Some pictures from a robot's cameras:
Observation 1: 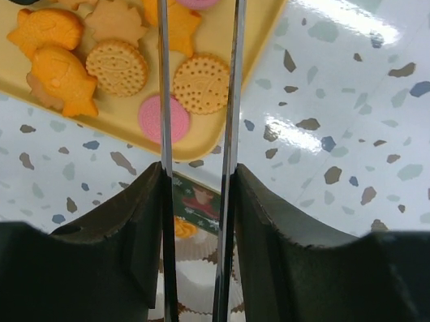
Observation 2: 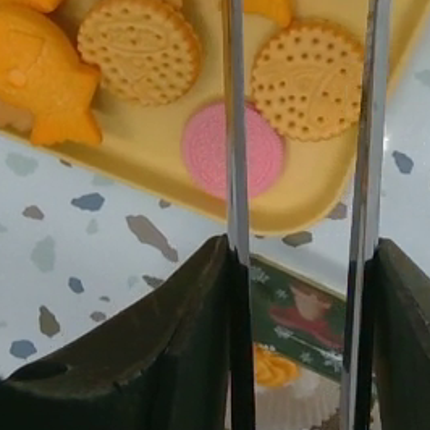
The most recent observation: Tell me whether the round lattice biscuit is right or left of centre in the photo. left
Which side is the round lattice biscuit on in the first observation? left
